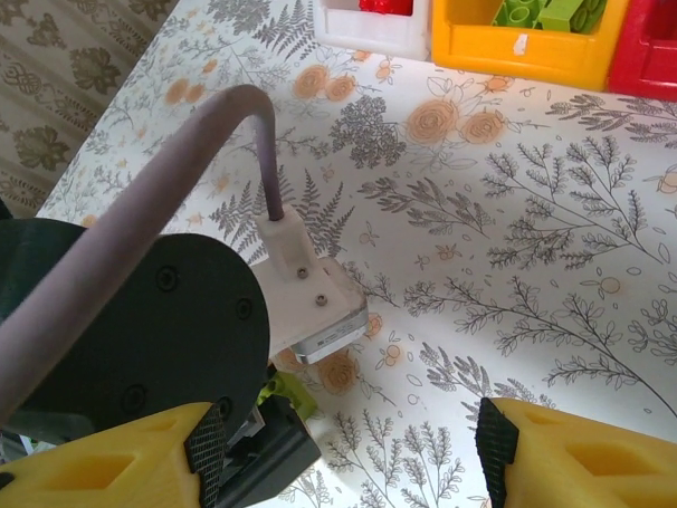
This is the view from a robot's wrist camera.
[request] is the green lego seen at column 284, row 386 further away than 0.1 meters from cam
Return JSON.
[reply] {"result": true}
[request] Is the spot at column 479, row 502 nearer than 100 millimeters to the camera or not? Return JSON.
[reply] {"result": false}
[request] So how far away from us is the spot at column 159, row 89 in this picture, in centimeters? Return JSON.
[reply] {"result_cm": 56.9}
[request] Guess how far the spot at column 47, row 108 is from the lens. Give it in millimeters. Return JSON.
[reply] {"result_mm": 631}
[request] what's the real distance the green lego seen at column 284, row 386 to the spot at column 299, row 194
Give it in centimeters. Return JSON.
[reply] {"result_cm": 16.2}
